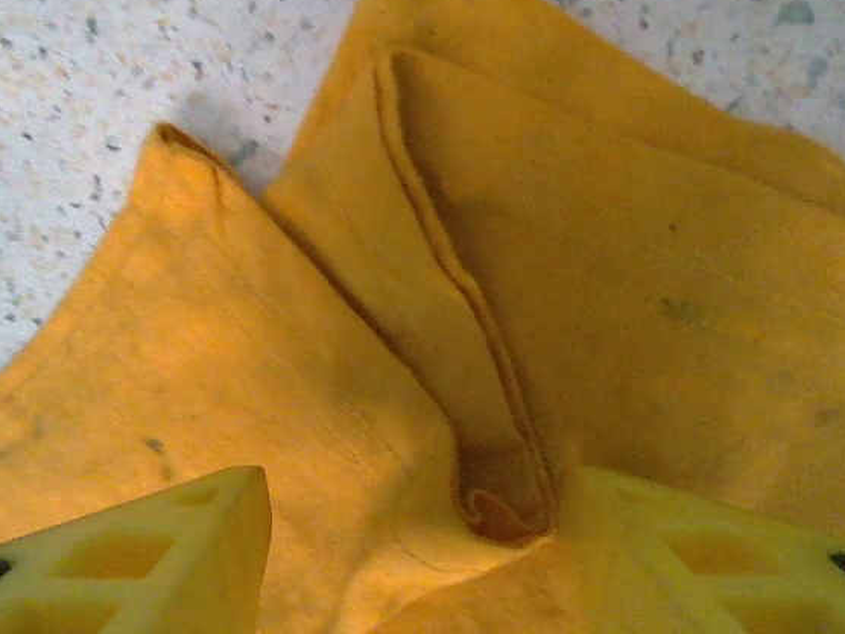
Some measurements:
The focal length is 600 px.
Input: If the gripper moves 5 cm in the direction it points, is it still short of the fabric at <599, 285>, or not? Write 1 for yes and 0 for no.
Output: 0
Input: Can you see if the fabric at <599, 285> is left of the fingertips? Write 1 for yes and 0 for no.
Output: 0
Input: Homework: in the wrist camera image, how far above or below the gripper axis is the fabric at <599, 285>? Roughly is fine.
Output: Up: 3 cm.
